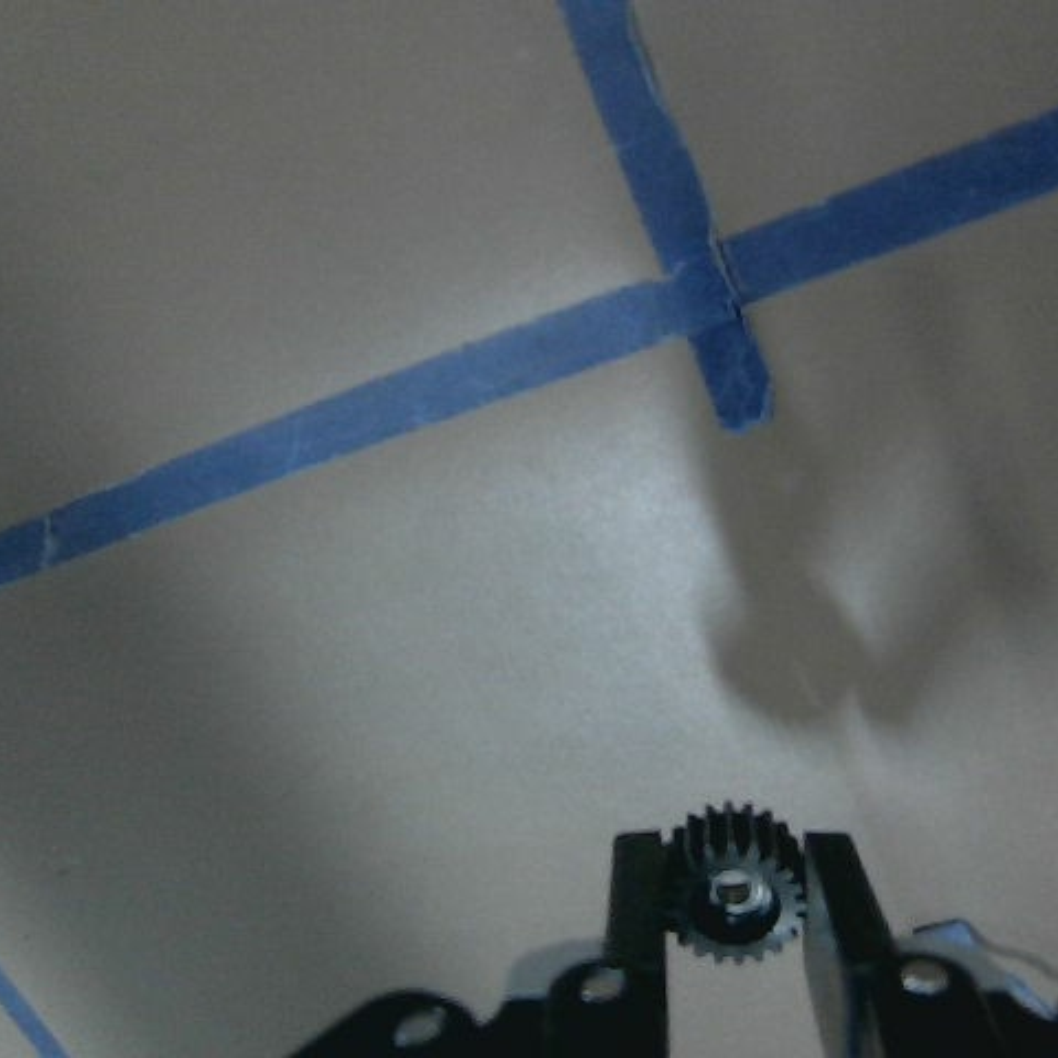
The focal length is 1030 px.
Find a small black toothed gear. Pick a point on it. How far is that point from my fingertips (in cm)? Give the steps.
Where the fingertips would meet: pixel (732, 898), depth: about 16.0 cm
Small black toothed gear: pixel (732, 860), depth: about 15.1 cm
Ahead = object depth - fingertip depth = 15.1 - 16.0 = -0.9 cm
Right of the fingertips: about -0.1 cm
Down from the fingertips: about -0.9 cm
Straight-line distance = sqrt(ahead^2 + right^2 + down^2) = sqrt((-0.9)^2 + (-0.1)^2 + (-0.9)^2) = 1.3 cm
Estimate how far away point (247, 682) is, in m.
0.203
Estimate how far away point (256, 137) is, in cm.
15.6
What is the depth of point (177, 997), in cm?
25.0
